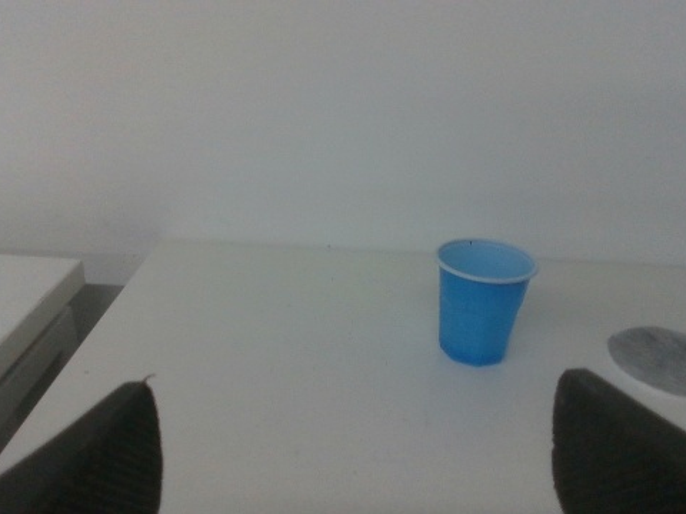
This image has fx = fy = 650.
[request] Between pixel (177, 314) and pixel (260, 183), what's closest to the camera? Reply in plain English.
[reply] Looking at pixel (177, 314) and pixel (260, 183), the camera sits closer to pixel (177, 314).
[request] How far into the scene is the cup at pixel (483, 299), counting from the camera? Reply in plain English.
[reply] The cup at pixel (483, 299) sits 44.1 centimetres from the camera.
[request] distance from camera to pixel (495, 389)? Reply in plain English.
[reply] The range from the camera to pixel (495, 389) is 44.6 centimetres.
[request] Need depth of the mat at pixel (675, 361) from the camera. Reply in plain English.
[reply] Relative to the camera, the mat at pixel (675, 361) sits at a depth of 47.6 centimetres.
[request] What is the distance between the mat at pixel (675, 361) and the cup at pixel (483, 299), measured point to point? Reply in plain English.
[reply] From the mat at pixel (675, 361) to the cup at pixel (483, 299) it is 15.9 centimetres.
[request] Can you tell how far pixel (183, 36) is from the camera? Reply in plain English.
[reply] The z-distance from the camera to pixel (183, 36) is 57.2 centimetres.
